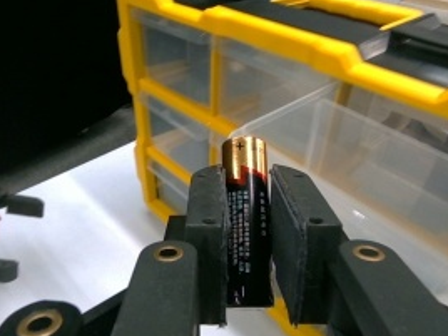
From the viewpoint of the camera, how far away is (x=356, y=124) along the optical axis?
8.41 inches

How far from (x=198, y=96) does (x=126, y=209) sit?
10.31 inches

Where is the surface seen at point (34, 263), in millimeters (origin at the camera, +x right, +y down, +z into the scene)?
(-249, 125, 468)

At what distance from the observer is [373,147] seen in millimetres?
212

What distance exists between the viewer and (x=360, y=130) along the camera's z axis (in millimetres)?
213

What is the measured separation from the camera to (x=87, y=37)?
148.4cm

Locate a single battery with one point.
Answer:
(246, 224)

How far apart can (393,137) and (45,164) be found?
164.3cm

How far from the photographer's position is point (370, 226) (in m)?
0.234

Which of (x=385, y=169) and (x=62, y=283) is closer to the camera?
(x=385, y=169)

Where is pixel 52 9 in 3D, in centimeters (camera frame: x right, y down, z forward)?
(-63.1, -58.5, 132.6)

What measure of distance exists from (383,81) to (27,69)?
1.452m

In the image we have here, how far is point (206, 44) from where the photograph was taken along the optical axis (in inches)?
12.16

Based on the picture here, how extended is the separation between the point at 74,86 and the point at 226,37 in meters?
1.425

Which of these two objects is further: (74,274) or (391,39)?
(74,274)

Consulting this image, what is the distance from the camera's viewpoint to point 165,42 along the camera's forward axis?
1.206 ft

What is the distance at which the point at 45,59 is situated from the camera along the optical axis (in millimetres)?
1393

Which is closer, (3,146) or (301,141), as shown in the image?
(301,141)
